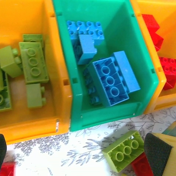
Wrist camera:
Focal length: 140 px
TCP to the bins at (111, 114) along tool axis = 3.9 inches
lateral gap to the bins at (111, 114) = right 2.1 inches
